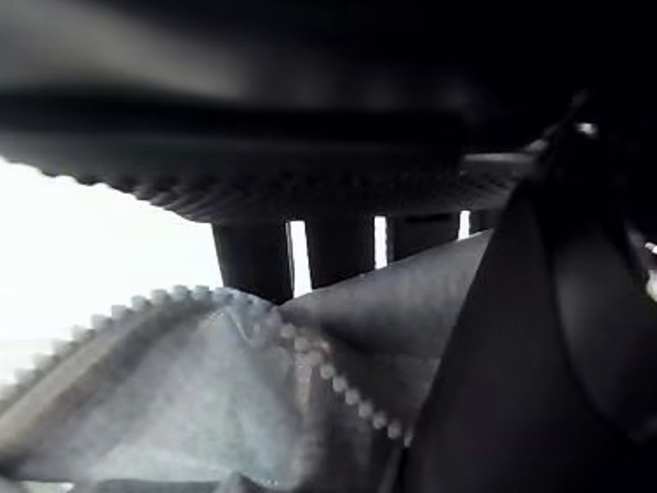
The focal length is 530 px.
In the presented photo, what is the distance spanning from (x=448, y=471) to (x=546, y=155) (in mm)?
47

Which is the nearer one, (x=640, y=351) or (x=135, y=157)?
(x=640, y=351)

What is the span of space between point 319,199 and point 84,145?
1.34 inches

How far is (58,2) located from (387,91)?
0.033 m

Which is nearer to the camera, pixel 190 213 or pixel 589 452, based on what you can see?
pixel 589 452

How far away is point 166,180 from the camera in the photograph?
0.268 ft

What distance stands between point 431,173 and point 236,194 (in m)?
0.033

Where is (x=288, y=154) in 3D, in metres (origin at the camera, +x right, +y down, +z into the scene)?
(-0.005, -0.012, 0.068)

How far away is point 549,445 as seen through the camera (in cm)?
6.2

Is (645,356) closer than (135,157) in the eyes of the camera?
Yes

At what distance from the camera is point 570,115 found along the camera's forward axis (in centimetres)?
6.0

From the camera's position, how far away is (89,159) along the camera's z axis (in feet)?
0.247

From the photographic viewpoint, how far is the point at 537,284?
6.1 cm

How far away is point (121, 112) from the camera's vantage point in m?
0.064

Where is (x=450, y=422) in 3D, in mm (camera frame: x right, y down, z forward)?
(18, 26, 75)

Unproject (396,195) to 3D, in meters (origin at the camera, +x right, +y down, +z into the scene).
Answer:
(0.011, -0.008, 0.085)

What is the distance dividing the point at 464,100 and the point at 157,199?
0.055 metres

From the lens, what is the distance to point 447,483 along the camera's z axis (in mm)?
76

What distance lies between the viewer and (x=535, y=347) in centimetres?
6.2

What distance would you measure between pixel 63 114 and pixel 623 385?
7.1 cm

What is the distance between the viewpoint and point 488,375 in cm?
6.9
